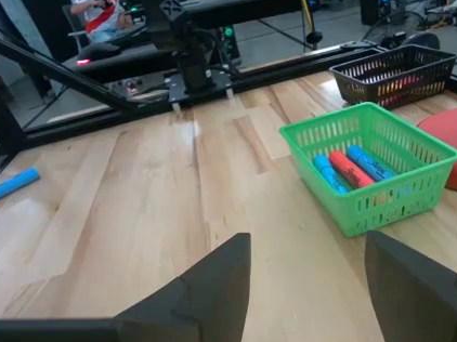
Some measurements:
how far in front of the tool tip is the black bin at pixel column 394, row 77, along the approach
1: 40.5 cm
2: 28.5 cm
1: 40.5 cm
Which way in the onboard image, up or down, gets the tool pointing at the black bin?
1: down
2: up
2: up
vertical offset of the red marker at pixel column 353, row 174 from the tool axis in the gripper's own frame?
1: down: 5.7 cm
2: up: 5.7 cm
1: down: 5.7 cm
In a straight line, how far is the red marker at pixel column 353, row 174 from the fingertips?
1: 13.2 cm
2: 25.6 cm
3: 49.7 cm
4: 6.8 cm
2: 25.6 cm
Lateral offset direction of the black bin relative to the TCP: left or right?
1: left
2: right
2: right
